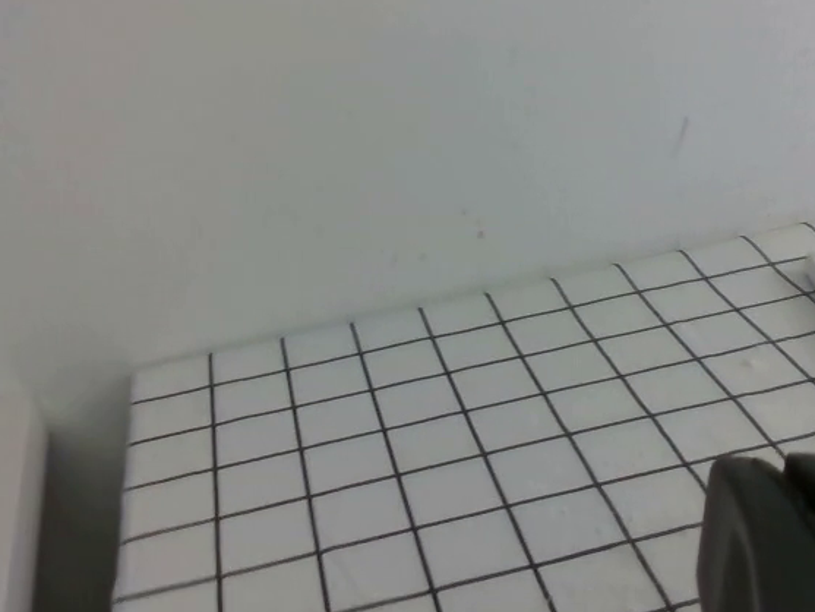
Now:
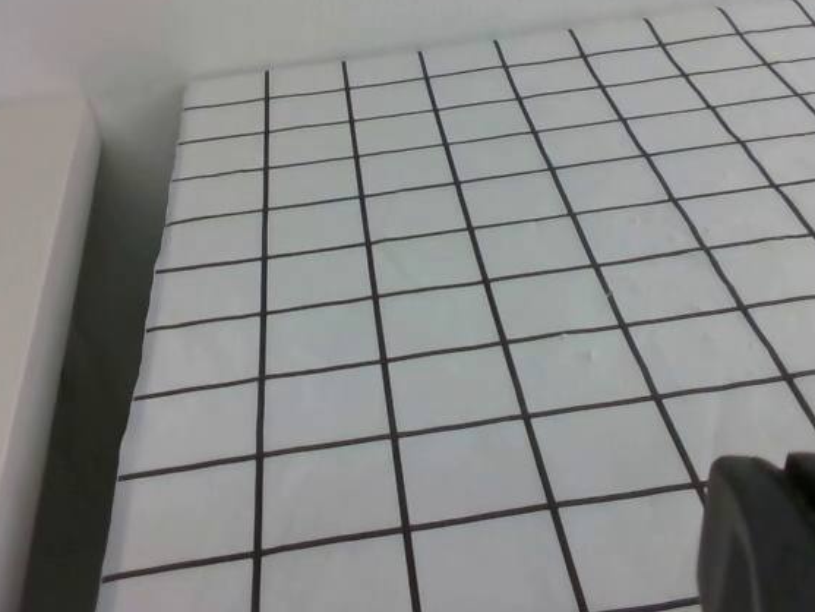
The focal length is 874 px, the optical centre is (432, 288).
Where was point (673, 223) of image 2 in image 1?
[599, 511]
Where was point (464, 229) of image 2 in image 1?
[407, 529]
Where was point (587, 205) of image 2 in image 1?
[519, 494]
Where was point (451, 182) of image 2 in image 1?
[392, 475]
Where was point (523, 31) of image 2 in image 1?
[444, 297]
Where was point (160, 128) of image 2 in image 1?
[106, 412]
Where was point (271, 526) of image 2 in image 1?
out of view
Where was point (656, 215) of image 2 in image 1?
[582, 503]
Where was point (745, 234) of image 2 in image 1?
[664, 521]
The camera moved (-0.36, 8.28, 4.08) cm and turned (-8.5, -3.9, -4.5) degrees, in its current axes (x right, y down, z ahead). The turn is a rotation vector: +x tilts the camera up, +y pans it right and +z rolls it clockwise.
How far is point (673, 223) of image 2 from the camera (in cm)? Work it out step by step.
In image 1: (599, 511)
Lens distortion: small
Without the rotation = (599, 511) rotated by (8.5, 3.9, 4.5) degrees = (643, 394)
Parallax in y = 394 - 223 = 171 px
Pixels from centre = 394 - 288 = 106 px
Depth = (focal length · move down - pixels from centre · move ahead) / parallax = (874 · 8.28 - 106 · 4.08) / 171 = (7236.72 - 432.48) / 171 = 6804.24 / 171 = 39.8 cm
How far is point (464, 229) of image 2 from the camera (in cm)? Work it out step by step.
In image 1: (407, 529)
Lens distortion: small
Without the rotation = (407, 529) rotated by (8.5, 3.9, 4.5) degrees = (453, 394)
Parallax in y = 394 - 229 = 165 px
Pixels from centre = 394 - 288 = 106 px
Depth = (focal length · move down - pixels from centre · move ahead) / parallax = (874 · 8.28 - 106 · 4.08) / 165 = (7236.72 - 432.48) / 165 = 6804.24 / 165 = 41.2 cm
